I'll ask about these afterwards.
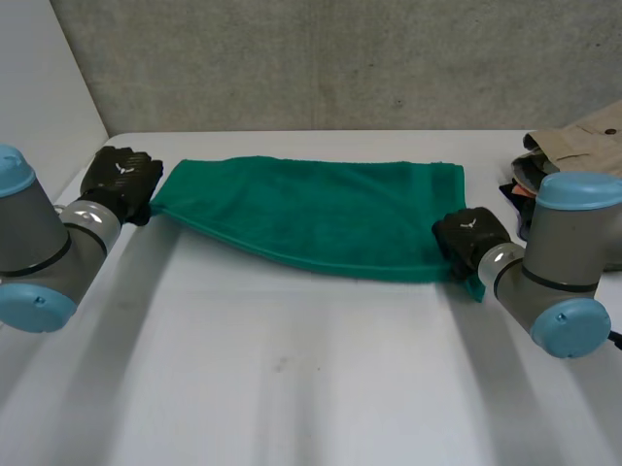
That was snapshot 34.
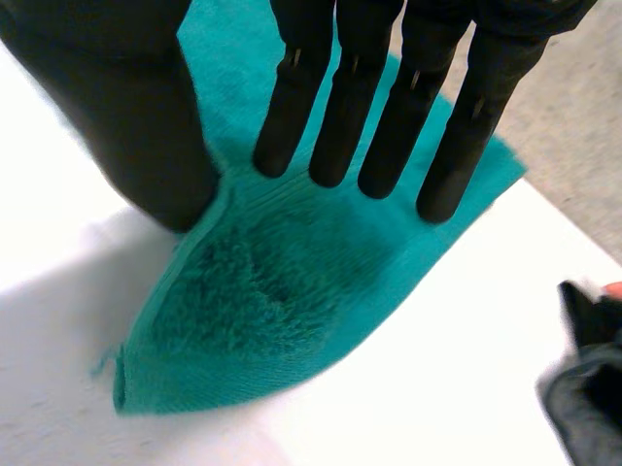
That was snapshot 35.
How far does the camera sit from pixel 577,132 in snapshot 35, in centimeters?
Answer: 48.9
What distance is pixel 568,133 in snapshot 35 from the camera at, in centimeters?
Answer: 49.4
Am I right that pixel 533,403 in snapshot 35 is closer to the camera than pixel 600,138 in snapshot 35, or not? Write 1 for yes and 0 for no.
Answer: 1
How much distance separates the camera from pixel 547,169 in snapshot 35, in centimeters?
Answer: 51.9
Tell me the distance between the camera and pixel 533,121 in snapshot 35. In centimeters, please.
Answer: 51.1
